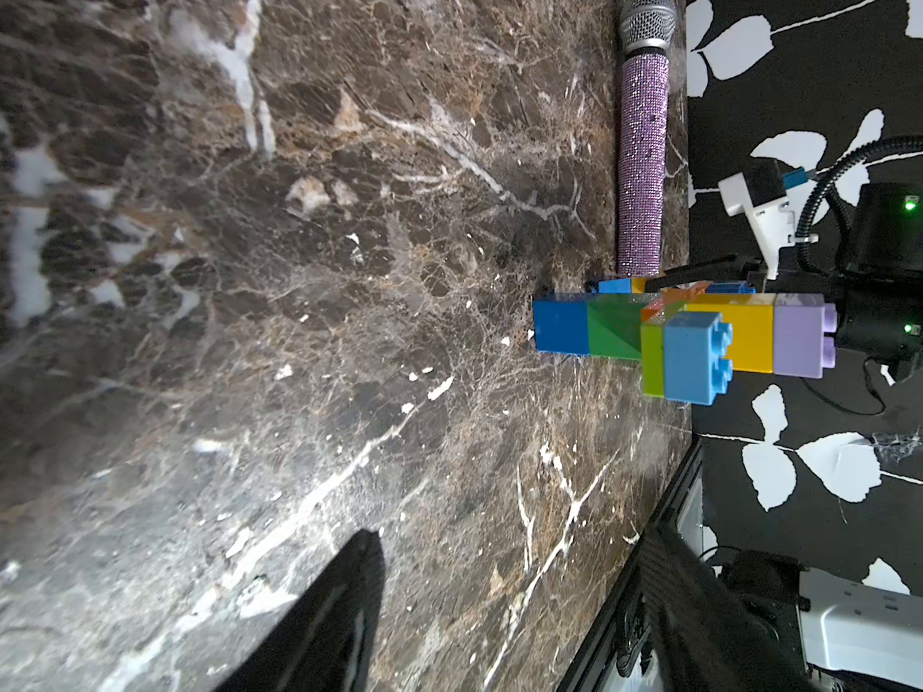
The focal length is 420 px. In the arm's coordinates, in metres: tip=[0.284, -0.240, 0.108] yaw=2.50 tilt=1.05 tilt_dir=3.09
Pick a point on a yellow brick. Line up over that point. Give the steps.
Yellow brick: at (744, 310)
Going straight down, the gripper lands at: (288, 465)
Gap right in the image ≈ 0.156 m
Gap up in the image ≈ 0.053 m
Image right, in the arm's axes = (cos(yaw), sin(yaw)) = (cos(2.50), sin(2.50)) = (-0.801, 0.598)
Image up, in the arm's axes = (-sin(yaw), cos(yaw)) = (-0.598, -0.801)
Move = gap right * image right + gap up * image up = 0.156 * (-0.801, 0.598) + 0.053 * (-0.598, -0.801) = (-0.157, 0.051) m
New position = tip + move = (0.284, -0.240) + (-0.157, 0.051) = (0.127, -0.189) m
Length of the move = sqrt((-0.157)^2 + 0.051^2) = 0.165 m
Lined up before the move (within 0.02 m)? 0.165 >= 0.02, so no
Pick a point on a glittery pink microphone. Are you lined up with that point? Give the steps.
Glittery pink microphone: at (649, 12)
Going straight down, the gripper lands at: (288, 465)
Gap right in the image ≈ 0.281 m
Gap up in the image ≈ 0.296 m
Image right, in the arm's axes = (cos(yaw), sin(yaw)) = (cos(2.50), sin(2.50)) = (-0.801, 0.598)
Image up, in the arm's axes = (-sin(yaw), cos(yaw)) = (-0.598, -0.801)
Move = gap right * image right + gap up * image up = 0.281 * (-0.801, 0.598) + 0.296 * (-0.598, -0.801) = (-0.402, -0.069) m
New position = tip + move = (0.284, -0.240) + (-0.402, -0.069) = (-0.118, -0.309) m
Length of the move = sqrt((-0.402)^2 + (-0.069)^2) = 0.408 m
Lined up (within 0.02 m)? 0.408 >= 0.02, so no
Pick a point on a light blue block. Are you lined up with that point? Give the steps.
Light blue block: at (699, 336)
Going straight down, the gripper lands at: (288, 465)
Gap right in the image ≈ 0.112 m
Gap up in the image ≈ 0.042 m
Image right, in the arm's axes = (cos(yaw), sin(yaw)) = (cos(2.50), sin(2.50)) = (-0.801, 0.598)
Image up, in the arm's axes = (-sin(yaw), cos(yaw)) = (-0.598, -0.801)
Move = gap right * image right + gap up * image up = 0.112 * (-0.801, 0.598) + 0.042 * (-0.598, -0.801) = (-0.115, 0.033) m
New position = tip + move = (0.284, -0.240) + (-0.115, 0.033) = (0.169, -0.207) m
Length of the move = sqrt((-0.115)^2 + 0.033^2) = 0.120 m
Lined up (within 0.02 m)? 0.120 >= 0.02, so no
